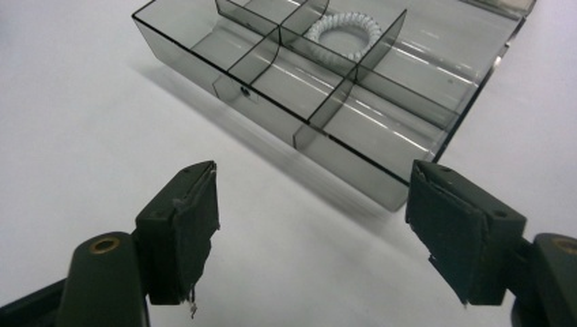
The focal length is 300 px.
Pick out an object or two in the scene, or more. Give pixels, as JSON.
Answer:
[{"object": "clear divided box", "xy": [272, 102]}]

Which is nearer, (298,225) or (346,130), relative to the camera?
(298,225)

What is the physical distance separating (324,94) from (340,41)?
1.99 inches

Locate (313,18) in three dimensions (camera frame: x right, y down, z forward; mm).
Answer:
(19, -106, 216)

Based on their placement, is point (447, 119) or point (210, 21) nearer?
point (447, 119)

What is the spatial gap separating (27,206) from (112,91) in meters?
0.087

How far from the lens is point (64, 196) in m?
0.171

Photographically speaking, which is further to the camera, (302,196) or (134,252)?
(302,196)

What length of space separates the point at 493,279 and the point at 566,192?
5.27 inches

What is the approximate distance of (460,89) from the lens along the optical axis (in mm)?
187

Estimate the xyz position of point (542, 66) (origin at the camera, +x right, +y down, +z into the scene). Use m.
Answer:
(0.170, -0.065, 0.196)

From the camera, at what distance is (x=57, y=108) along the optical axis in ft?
0.660

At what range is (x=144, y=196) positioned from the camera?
0.168 meters

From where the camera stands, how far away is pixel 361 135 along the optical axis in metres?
0.176

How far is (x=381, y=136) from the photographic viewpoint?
17.5 centimetres

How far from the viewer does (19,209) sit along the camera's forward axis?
0.169m

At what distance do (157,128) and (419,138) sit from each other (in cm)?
16.2

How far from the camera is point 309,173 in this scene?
0.169 meters
